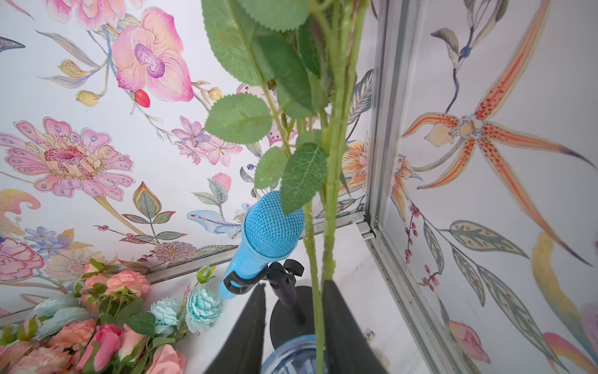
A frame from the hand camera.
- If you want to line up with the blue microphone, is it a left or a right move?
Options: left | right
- left
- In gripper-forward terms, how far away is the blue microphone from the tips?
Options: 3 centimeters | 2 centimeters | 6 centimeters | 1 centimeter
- 6 centimeters
